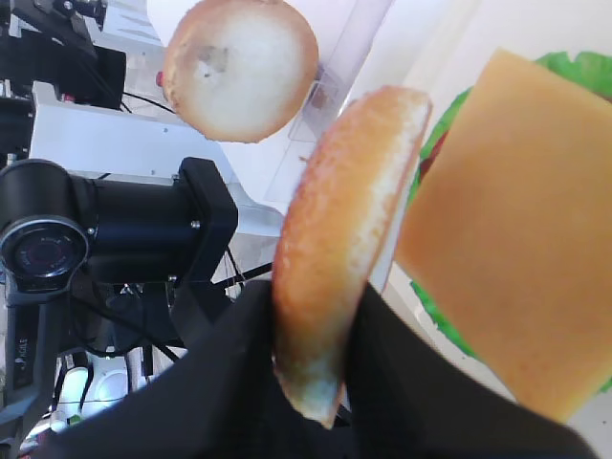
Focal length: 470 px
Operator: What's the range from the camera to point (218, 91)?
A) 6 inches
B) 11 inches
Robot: B
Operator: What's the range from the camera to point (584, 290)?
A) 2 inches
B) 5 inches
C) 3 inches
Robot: B
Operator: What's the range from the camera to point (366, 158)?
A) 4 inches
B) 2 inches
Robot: A
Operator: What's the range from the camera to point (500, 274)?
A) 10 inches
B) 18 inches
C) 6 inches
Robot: C
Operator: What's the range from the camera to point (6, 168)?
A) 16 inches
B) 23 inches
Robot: A
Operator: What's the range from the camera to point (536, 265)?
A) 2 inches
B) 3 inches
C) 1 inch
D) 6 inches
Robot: D
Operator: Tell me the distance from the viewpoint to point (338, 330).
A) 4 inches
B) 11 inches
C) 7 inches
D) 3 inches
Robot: A
